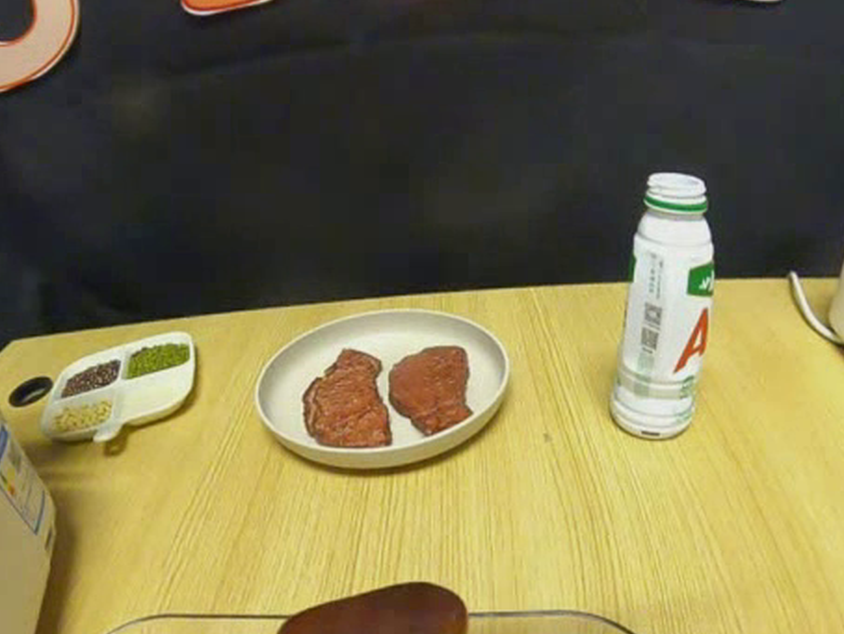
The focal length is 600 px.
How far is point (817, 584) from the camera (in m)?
0.24
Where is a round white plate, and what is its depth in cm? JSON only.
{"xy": [387, 333], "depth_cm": 55.0}
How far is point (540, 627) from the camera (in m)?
0.27
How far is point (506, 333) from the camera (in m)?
0.55
